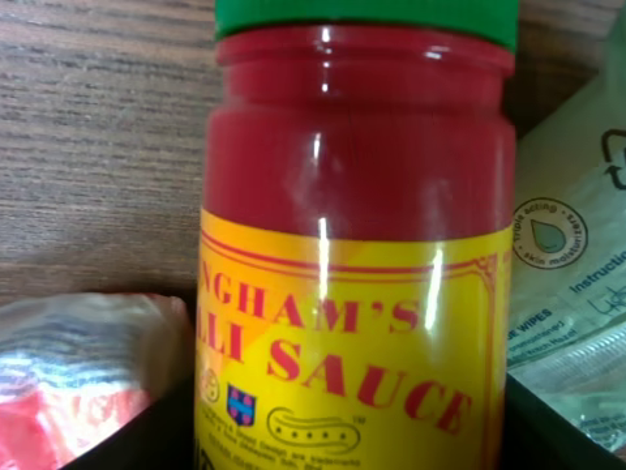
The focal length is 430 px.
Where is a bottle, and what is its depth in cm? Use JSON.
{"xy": [357, 197], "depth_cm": 5.3}
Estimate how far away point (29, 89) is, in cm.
8.0
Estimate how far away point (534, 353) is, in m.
0.089
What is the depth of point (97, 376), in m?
0.085
